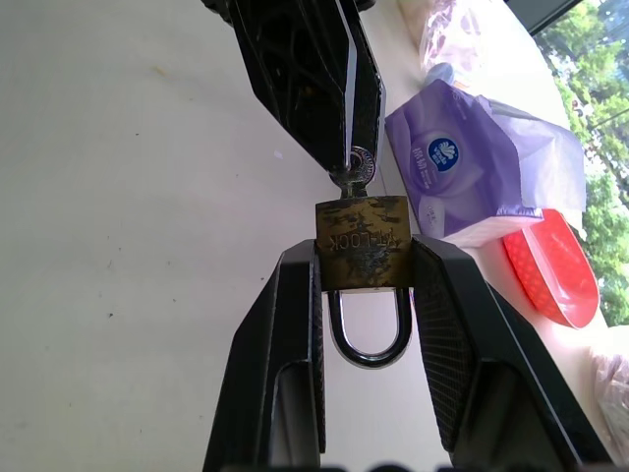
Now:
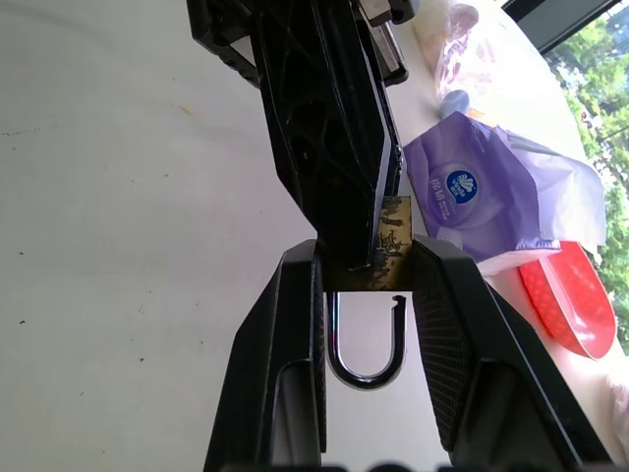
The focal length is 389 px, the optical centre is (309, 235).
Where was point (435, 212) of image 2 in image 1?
[417, 182]
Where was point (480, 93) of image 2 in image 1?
[465, 69]
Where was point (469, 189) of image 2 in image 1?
[450, 156]
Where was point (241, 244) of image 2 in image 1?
[218, 206]
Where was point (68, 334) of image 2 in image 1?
[35, 285]
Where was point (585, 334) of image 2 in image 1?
[568, 305]
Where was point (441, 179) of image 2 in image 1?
[423, 148]
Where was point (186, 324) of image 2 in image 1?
[159, 281]
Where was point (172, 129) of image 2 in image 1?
[147, 90]
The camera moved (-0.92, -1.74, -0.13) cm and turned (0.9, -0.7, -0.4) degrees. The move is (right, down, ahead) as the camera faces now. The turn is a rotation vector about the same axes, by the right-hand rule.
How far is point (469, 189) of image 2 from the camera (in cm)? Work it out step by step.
Same point in image 1: (450, 156)
Lens distortion: small
With the camera's turn undone = (450, 156) rotated by (-0.9, 0.7, 0.4) degrees = (455, 163)
Disparity in y = 163 - 189 = -26 px
Pixels from centre = 163 - 235 = -72 px
Depth = (focal length · move down - pixels from centre · move ahead) / disparity = (389 · (-1.74) - (-72) · (-0.13)) / (-26) = (-676.86 - 9.36) / (-26) = -686.22 / (-26) = 26.4 cm
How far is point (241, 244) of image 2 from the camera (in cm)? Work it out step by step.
Same point in image 1: (218, 206)
Lens distortion: small
With the camera's turn undone = (218, 206) rotated by (-0.9, 0.7, 0.4) degrees = (223, 212)
Disparity in y = 212 - 244 = -32 px
Pixels from centre = 212 - 235 = -23 px
Depth = (focal length · move down - pixels from centre · move ahead) / disparity = (389 · (-1.74) - (-23) · (-0.13)) / (-32) = (-676.86 - 2.99) / (-32) = -679.85 / (-32) = 21.2 cm
